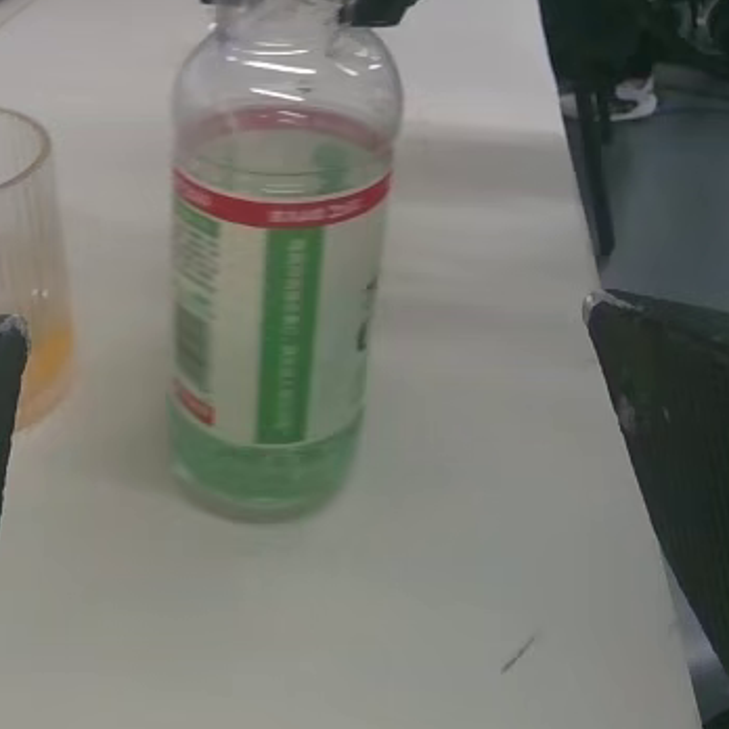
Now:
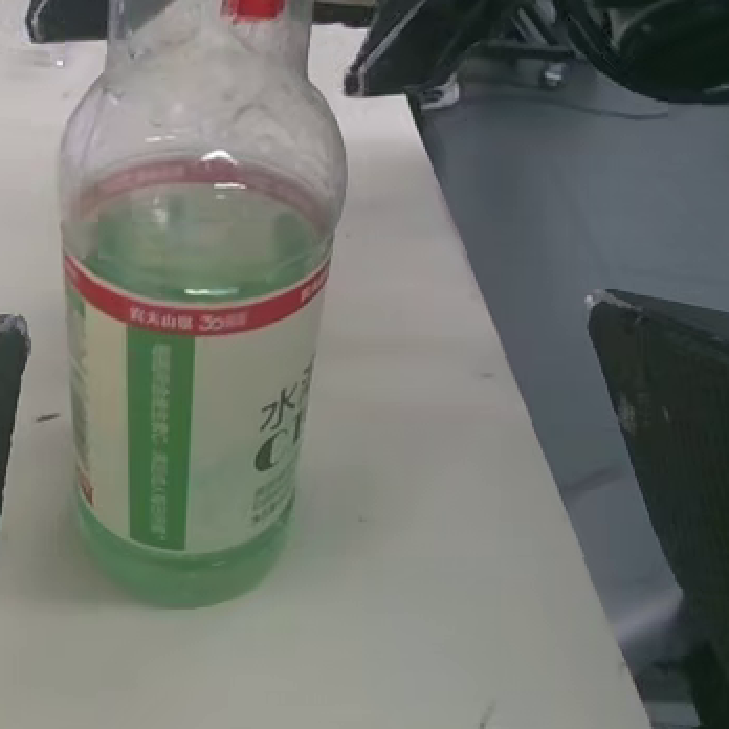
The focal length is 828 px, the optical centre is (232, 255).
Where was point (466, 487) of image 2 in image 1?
[547, 452]
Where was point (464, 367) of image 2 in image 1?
[566, 348]
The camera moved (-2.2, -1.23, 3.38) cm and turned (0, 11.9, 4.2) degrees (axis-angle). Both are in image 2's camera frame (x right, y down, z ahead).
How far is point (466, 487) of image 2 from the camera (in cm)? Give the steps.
Same point in image 1: (547, 452)
Lens distortion: small
Without the rotation = (547, 452) rotated by (0, -11.9, -4.2) degrees = (375, 425)
Disparity in x = 375 - 466 = -91 px
Pixels from centre = 375 - 232 = 143 px
Depth = (focal length × move right - pixels from centre × move ahead) / disparity = (828 × (-2.2) - 143 × 3.38) / (-91) = (-1821.6 - 483.34) / (-91) = -2304.94 / (-91) = 25.3 cm
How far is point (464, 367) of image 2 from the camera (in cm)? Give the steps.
Same point in image 1: (566, 348)
Lens distortion: small
Without the rotation = (566, 348) rotated by (0, -11.9, -4.2) degrees = (385, 325)
Disparity in x = 385 - 464 = -79 px
Pixels from centre = 385 - 232 = 153 px
Depth = (focal length × move right - pixels from centre × move ahead) / disparity = (828 × (-2.2) - 153 × 3.38) / (-79) = (-1821.6 - 517.14) / (-79) = -2338.74 / (-79) = 29.6 cm
